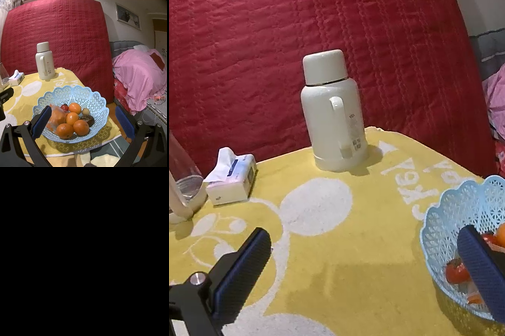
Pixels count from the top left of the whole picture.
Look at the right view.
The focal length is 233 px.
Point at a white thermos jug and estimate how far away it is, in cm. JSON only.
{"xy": [334, 112], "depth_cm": 41.4}
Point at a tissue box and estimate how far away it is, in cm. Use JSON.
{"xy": [233, 175], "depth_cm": 43.9}
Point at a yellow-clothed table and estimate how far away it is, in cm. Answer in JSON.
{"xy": [328, 272], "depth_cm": 27.2}
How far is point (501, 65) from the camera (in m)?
1.340
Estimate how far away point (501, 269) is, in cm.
7.0
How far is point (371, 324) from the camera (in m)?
0.201
